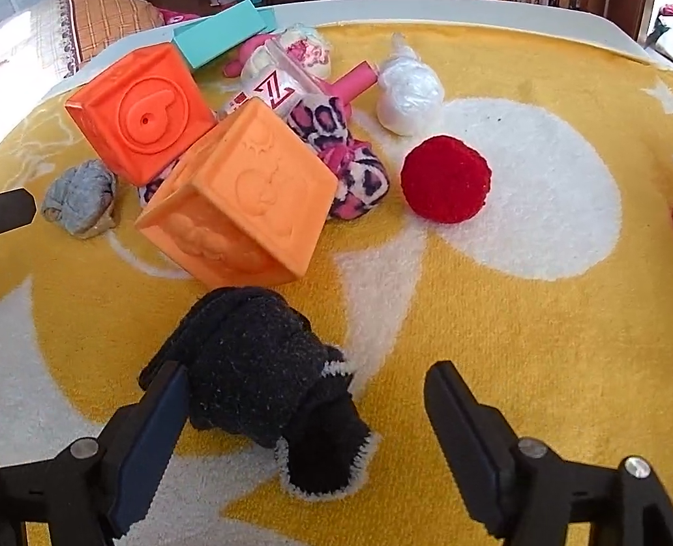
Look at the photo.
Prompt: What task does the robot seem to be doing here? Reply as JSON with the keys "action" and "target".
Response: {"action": "pick up", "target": "dark bundle of fabric"}

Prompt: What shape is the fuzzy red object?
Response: The fuzzy red object is round like a ball.

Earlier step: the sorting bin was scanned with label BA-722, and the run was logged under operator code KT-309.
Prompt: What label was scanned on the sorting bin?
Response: Label BA-722

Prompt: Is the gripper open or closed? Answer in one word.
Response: Open

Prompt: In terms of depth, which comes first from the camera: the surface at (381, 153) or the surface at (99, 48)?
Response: The surface at (381, 153)

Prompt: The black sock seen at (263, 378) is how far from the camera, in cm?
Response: 11.0cm

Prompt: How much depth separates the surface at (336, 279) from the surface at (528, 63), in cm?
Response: 10.7cm

